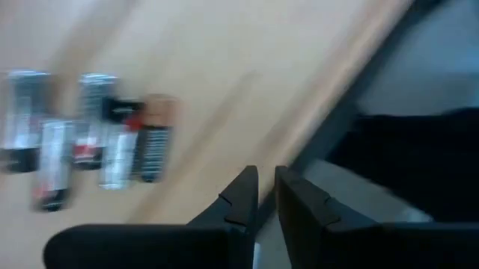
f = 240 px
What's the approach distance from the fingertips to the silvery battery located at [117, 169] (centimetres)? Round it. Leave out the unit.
2

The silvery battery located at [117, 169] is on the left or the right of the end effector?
left

